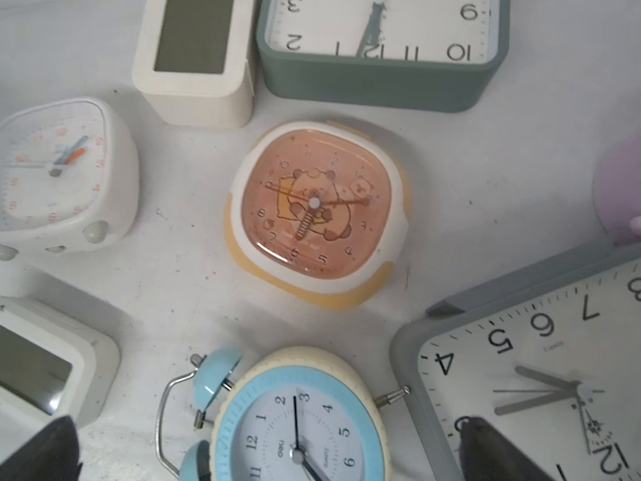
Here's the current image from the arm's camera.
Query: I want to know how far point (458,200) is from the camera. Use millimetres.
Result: 257 mm
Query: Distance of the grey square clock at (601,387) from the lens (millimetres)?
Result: 202 mm
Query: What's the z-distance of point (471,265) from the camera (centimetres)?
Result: 24.9 cm
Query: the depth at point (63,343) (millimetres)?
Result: 208 mm
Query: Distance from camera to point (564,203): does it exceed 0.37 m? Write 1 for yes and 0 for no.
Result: 0
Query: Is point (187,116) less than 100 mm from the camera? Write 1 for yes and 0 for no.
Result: 0
